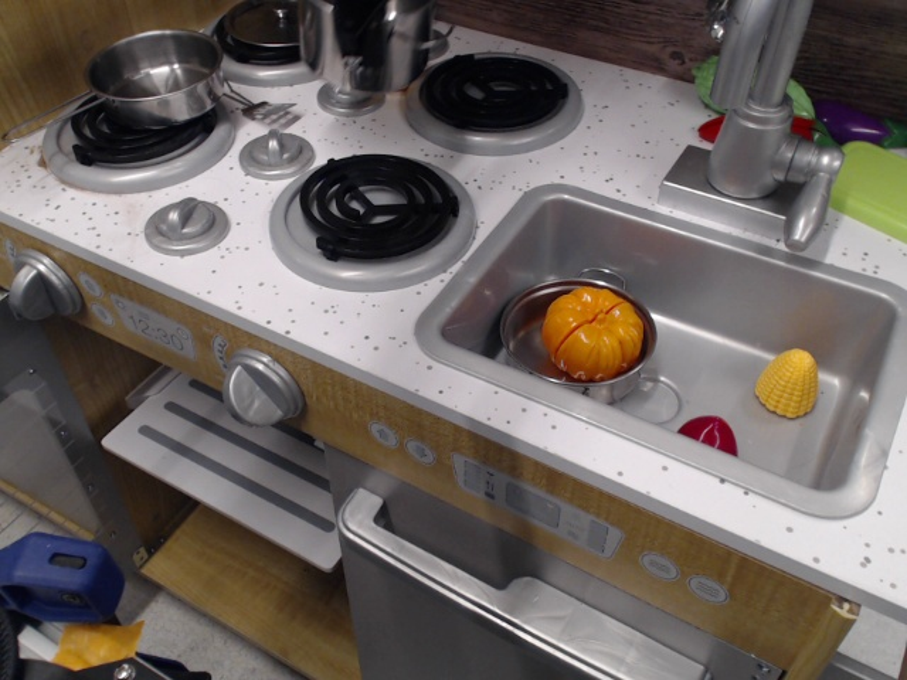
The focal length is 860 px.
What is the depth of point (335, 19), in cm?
48.4
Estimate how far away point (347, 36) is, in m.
0.476
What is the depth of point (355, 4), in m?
0.485
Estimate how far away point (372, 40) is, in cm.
49.8
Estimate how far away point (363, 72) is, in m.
0.530
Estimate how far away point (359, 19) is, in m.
0.483
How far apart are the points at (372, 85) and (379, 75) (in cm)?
1.4
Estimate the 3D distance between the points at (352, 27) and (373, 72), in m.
0.043
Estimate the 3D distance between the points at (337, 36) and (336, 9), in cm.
2.2
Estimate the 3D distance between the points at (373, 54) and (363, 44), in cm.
0.9
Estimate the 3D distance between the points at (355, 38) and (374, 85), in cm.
5.8
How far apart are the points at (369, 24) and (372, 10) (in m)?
0.012
